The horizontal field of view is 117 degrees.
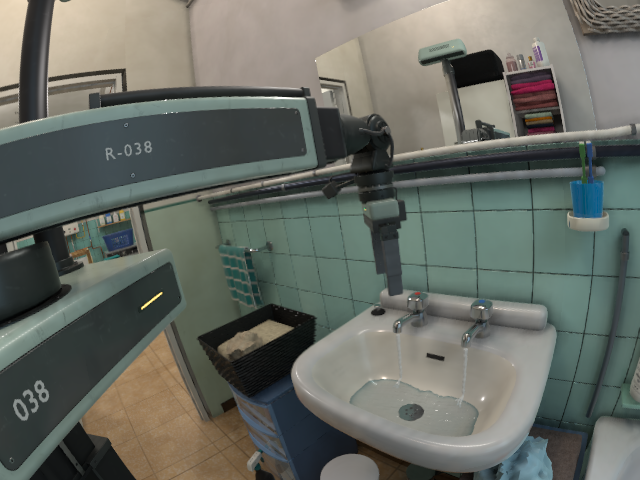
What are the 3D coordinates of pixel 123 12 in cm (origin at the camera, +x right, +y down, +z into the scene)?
(-109.5, -126.7, 116.7)

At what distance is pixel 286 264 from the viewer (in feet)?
4.331

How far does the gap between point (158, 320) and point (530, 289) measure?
30.27 inches

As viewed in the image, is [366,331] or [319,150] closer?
[319,150]

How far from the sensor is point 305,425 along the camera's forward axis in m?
1.025

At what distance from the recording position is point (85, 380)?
184 millimetres

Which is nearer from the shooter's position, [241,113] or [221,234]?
[241,113]

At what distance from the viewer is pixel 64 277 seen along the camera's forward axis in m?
0.309

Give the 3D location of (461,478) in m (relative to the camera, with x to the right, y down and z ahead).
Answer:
(0.325, 0.548, 0.519)

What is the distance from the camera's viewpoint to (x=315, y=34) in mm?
889

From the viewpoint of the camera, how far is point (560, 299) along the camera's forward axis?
1.908 ft

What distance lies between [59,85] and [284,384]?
1697 millimetres

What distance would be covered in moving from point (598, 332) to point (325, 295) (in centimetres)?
93.5

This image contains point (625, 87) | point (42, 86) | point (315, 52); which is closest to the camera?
point (42, 86)

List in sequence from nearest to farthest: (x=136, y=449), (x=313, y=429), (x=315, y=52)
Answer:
1. (x=315, y=52)
2. (x=313, y=429)
3. (x=136, y=449)

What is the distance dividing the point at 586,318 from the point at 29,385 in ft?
3.047

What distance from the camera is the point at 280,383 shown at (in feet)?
3.291

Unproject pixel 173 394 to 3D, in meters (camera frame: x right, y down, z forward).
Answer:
(-1.069, 1.127, 1.915)

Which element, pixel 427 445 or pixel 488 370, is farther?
pixel 488 370

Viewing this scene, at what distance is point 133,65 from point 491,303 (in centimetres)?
186.7

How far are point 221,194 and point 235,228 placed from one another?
0.624 ft

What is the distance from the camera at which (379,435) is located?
0.450 metres

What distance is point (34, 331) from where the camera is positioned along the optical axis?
0.485ft
